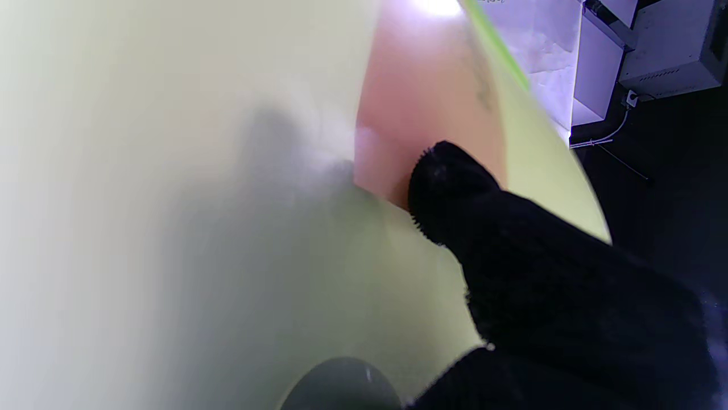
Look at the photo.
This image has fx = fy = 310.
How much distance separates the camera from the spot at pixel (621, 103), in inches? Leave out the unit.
75.2
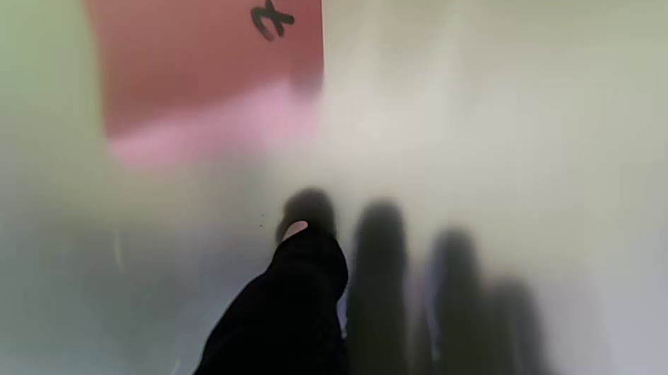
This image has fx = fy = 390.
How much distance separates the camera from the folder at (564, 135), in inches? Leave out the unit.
4.3
